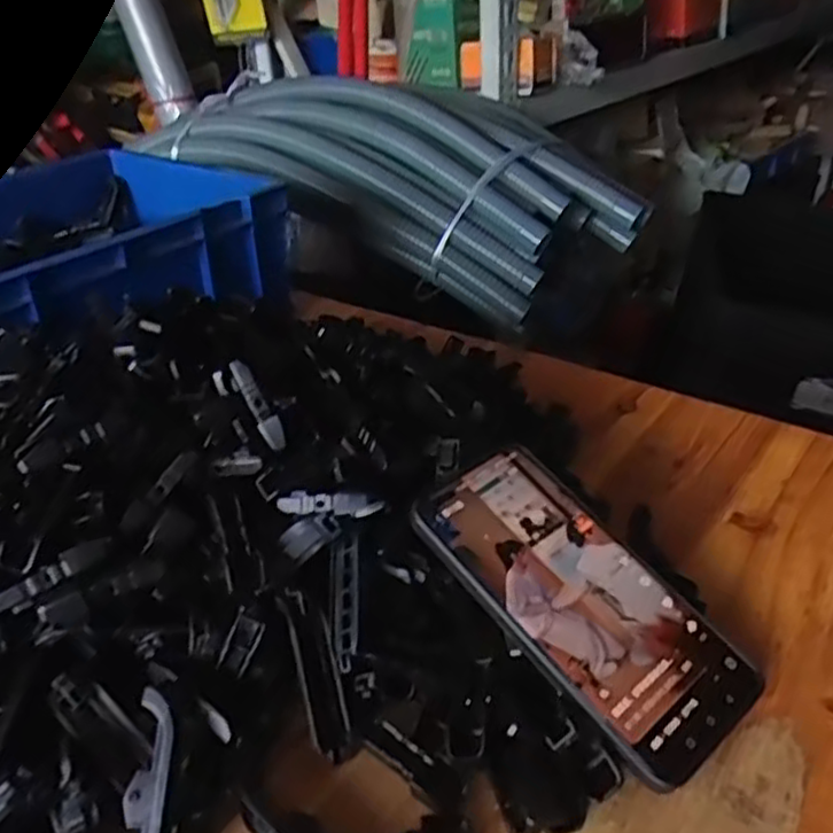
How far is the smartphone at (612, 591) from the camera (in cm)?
35.6
